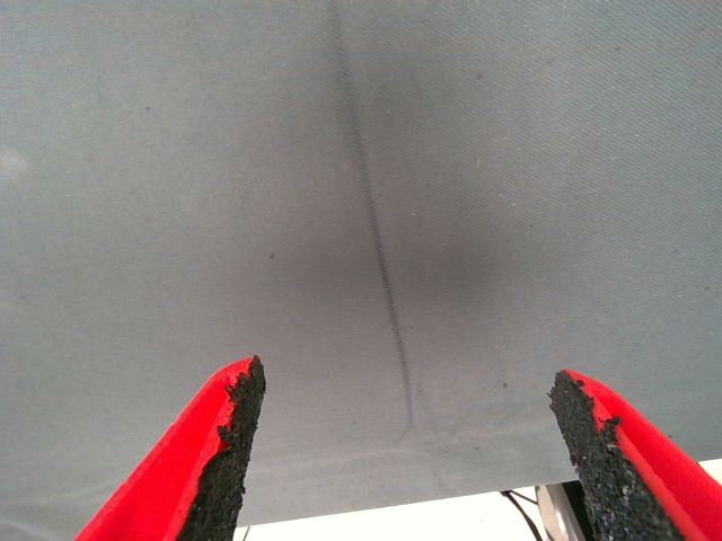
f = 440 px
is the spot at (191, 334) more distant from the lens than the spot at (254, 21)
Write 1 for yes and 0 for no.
1
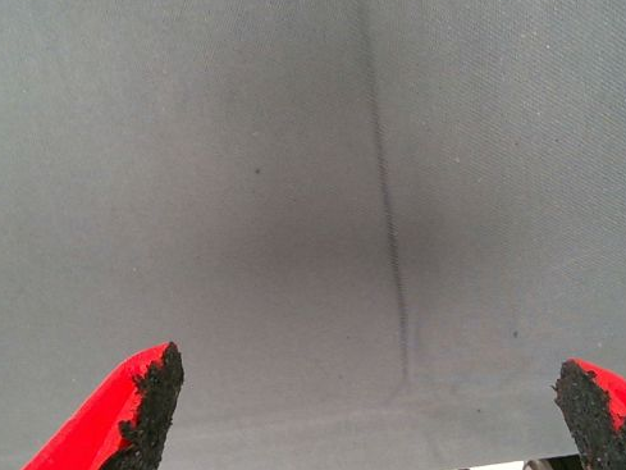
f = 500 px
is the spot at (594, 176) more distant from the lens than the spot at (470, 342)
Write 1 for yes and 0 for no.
0
